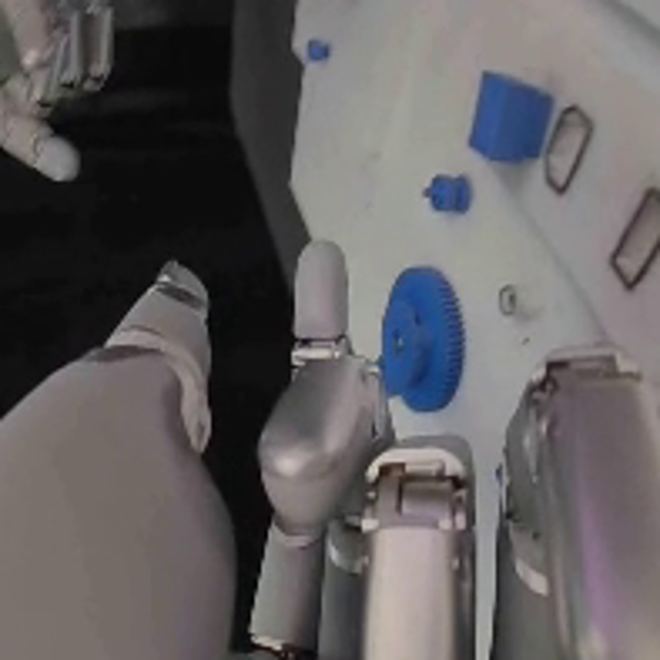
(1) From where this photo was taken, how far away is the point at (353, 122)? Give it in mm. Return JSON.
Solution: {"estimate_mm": 302}
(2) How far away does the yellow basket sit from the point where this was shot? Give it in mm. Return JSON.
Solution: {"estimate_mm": null}
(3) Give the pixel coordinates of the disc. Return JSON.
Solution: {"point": [423, 326]}
